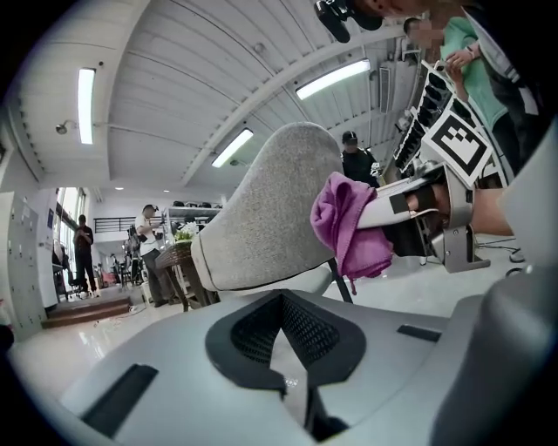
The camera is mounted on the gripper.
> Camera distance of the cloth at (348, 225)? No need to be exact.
about 15 cm
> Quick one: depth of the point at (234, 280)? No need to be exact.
about 19 cm
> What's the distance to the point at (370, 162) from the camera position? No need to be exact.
about 146 cm
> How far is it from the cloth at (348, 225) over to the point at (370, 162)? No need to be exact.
about 192 cm
